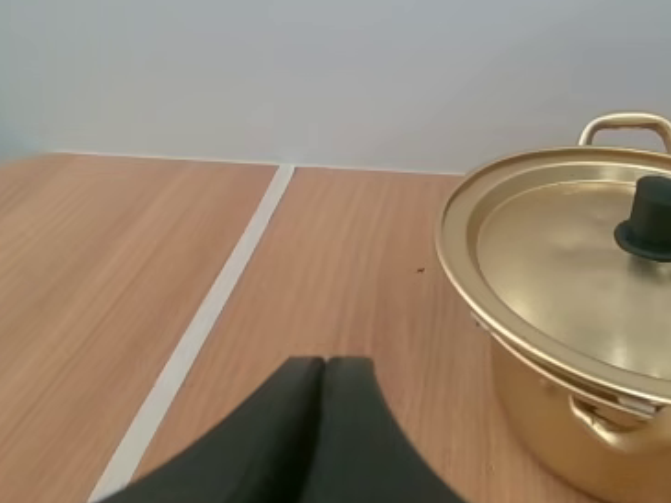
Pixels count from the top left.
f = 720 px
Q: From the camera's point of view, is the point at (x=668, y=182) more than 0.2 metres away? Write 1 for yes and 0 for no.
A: 1
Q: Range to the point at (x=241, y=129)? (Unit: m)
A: 0.509 metres.
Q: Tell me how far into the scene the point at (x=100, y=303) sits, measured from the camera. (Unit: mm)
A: 387 millimetres.
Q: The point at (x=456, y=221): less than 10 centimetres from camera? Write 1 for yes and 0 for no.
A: 0
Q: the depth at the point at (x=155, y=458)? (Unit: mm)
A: 296 millimetres.
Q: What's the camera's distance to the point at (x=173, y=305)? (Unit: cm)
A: 38.2 centimetres.
